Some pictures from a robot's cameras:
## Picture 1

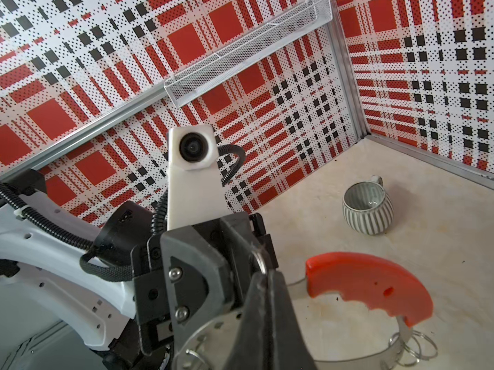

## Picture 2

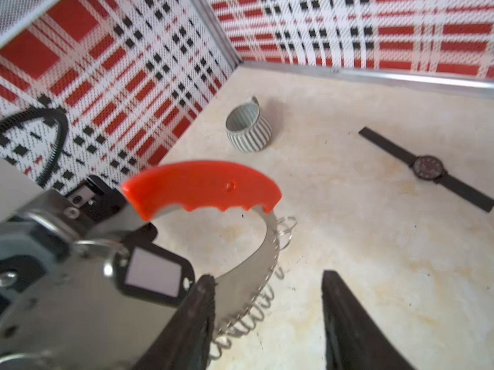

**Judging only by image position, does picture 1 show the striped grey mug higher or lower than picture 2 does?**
lower

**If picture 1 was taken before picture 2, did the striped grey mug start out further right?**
yes

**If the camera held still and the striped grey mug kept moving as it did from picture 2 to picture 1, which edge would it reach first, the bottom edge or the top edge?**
the bottom edge

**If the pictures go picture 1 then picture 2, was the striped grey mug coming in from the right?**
yes

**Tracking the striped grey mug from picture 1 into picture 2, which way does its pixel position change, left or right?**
left

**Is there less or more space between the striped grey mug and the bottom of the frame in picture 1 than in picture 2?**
less

